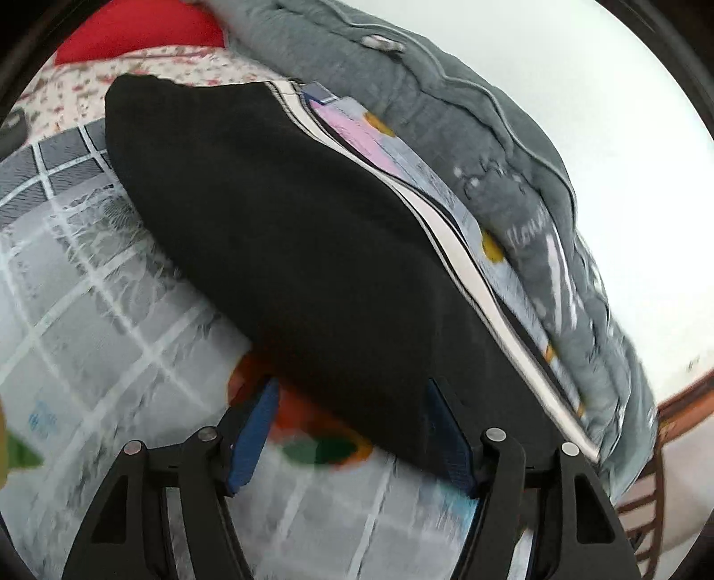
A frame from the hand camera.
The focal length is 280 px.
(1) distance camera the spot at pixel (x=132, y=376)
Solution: 6.9 centimeters
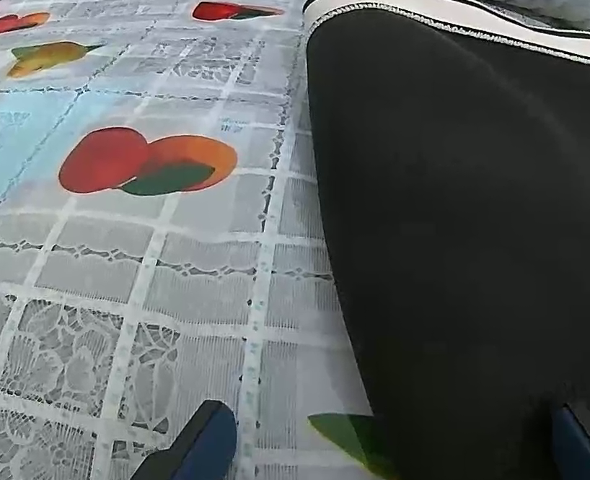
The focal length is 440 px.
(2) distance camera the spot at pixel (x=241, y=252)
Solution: 15.4 centimeters
